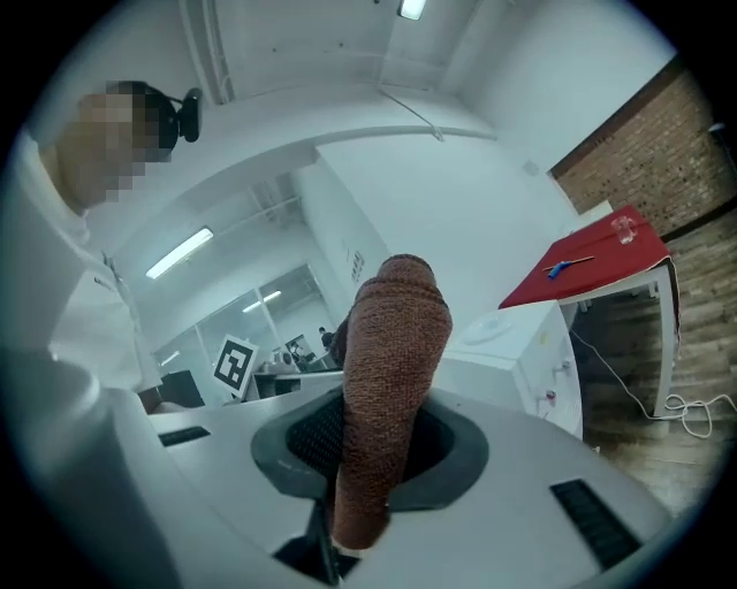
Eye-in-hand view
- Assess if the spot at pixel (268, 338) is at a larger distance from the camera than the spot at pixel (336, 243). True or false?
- True
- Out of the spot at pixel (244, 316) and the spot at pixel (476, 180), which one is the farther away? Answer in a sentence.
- Between the spot at pixel (244, 316) and the spot at pixel (476, 180), the more distant from the lens is the spot at pixel (244, 316).
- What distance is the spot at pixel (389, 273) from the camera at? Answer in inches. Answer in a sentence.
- Relative to the camera, the spot at pixel (389, 273) sits at a depth of 3.7 inches.
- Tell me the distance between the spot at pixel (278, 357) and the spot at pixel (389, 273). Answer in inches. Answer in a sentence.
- The real-world distance between the spot at pixel (278, 357) and the spot at pixel (389, 273) is approximately 9.6 inches.
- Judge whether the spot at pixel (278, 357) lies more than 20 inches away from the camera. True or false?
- False
